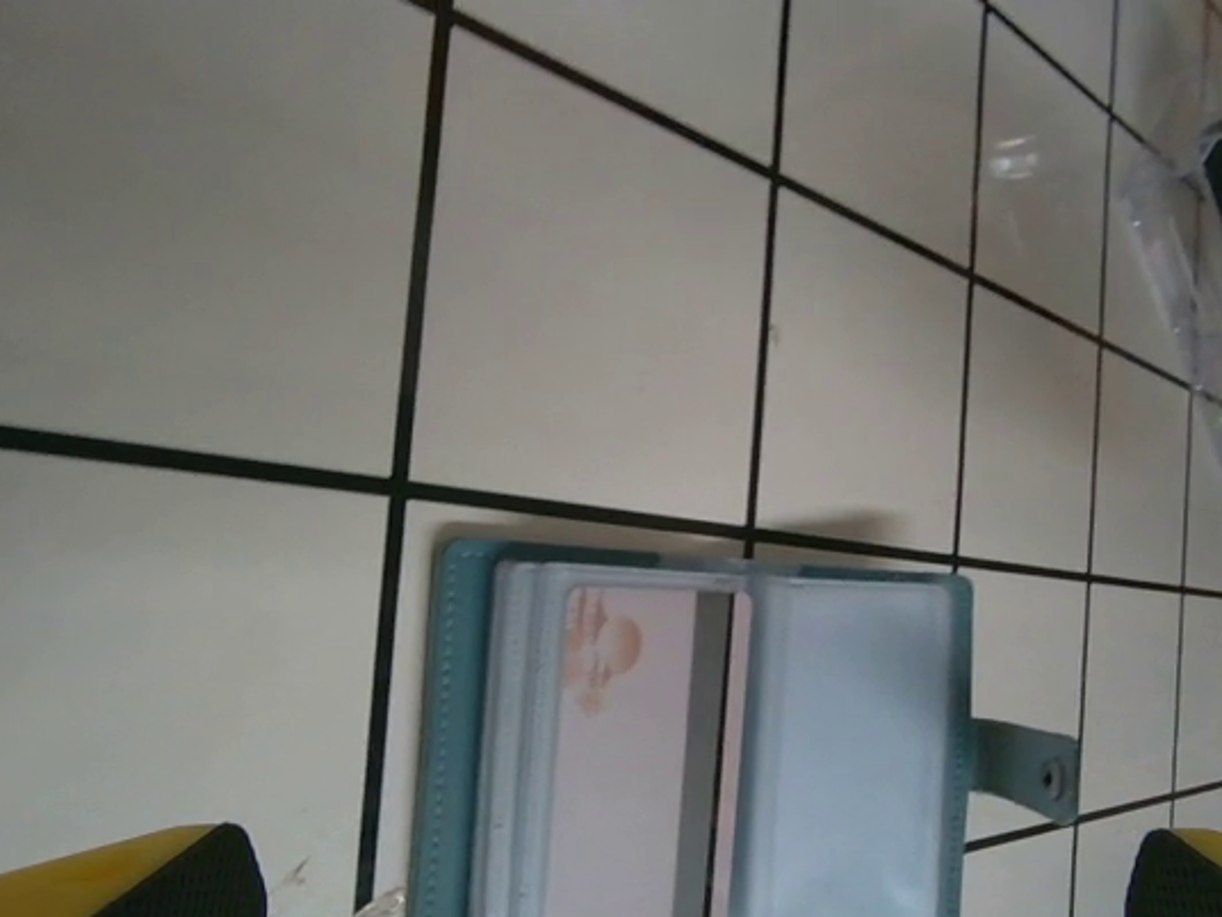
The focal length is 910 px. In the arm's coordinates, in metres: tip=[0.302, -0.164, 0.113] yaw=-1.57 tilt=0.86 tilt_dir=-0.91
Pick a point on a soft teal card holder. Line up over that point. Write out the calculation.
Soft teal card holder: at (815, 712)
Going straight down, the gripper lands at: (322, 728)
Offset right in the image ~ 0.120 m
Offset up in the image ~ -0.008 m
Image right, in the arm's axes = (cos(yaw), sin(yaw)) = (cos(-1.57), sin(-1.57)) = (0.001, -1.000)
Image up, in the arm's axes = (-sin(yaw), cos(yaw)) = (1.000, 0.001)
Move = offset right * image right + offset up * image up = 0.120 * (0.001, -1.000) + (-0.008) * (1.000, 0.001) = (-0.008, -0.120) m
Target = tip + move = (0.302, -0.164) + (-0.008, -0.120) = (0.294, -0.284) m
Distance to move = sqrt((-0.008)**2 + (-0.120)**2) = 0.120 m
Already lined up (within 0.02 m)? 0.120 >= 0.02, so no
